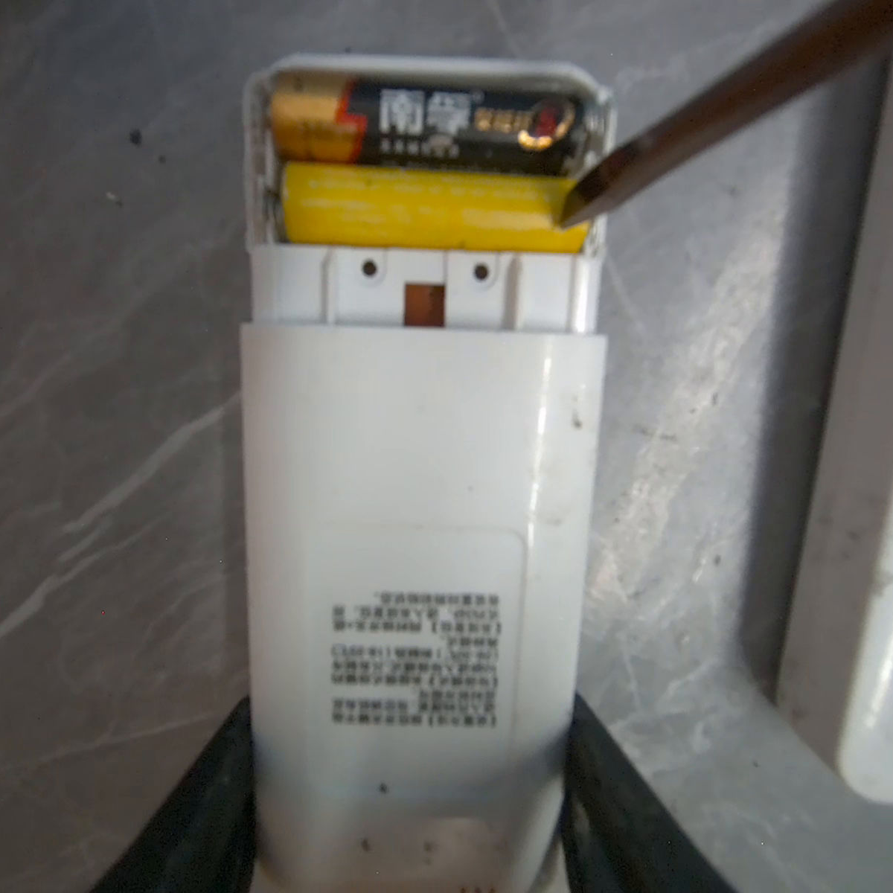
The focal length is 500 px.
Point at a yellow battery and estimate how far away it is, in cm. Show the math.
Pixel: (425, 208)
Opposite edges: (282, 201), (552, 216)
Apparent size = √((552 − 282)² + (216 − 201)²) = 270 px
Physical size ≈ 3.7 cm
Distance from the camera = focal length × physical size / apparent size = 500 × 3.7 / 270 = 6.9 cm
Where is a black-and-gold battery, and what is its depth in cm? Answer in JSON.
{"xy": [432, 123], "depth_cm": 6.8}
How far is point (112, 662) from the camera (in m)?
0.103
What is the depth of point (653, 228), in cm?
7.9
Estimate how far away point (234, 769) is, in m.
0.075
